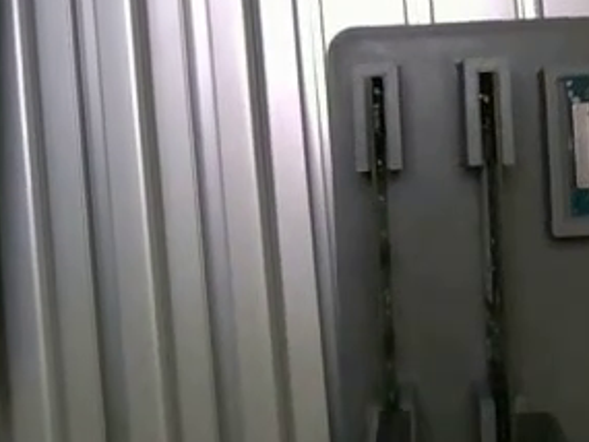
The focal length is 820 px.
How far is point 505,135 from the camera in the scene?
25.1cm

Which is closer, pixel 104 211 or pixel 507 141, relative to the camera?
pixel 507 141

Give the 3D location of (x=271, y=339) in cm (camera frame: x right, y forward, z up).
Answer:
(-0.7, 29.9, -4.2)

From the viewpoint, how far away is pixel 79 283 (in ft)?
1.001

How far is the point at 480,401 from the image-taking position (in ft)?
0.879

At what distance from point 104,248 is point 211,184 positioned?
0.045 m

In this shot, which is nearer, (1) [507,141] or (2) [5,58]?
(1) [507,141]

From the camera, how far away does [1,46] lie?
29.9 centimetres

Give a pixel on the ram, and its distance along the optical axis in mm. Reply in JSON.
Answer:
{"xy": [490, 269], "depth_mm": 274}

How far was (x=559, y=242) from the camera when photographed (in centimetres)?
27.6

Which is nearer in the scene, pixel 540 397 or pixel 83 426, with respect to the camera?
pixel 540 397

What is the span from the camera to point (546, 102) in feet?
0.861

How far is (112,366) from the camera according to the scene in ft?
1.007

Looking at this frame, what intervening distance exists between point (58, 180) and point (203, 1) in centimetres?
8.2

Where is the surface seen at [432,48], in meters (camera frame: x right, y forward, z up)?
(0.048, 0.275, 0.060)

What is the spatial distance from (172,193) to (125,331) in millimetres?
52

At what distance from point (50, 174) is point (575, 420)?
0.204 meters

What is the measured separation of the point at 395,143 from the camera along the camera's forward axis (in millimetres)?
256
